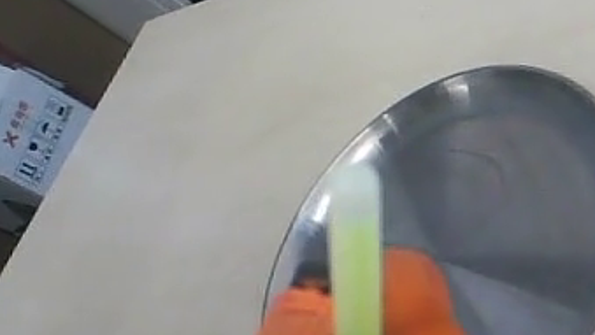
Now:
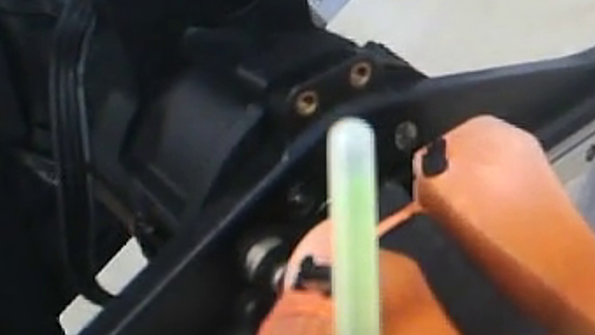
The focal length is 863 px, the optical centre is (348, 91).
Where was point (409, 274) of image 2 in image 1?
moved
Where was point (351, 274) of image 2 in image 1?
moved
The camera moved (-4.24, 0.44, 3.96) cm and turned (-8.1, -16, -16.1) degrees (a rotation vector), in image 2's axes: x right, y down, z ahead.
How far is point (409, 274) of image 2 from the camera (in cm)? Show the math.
Same point in image 1: it moved, so can't triangulate
Depth ≈ 10.9 cm
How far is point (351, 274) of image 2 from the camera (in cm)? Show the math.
Same point in image 1: it moved, so can't triangulate
Depth ≈ 9.1 cm
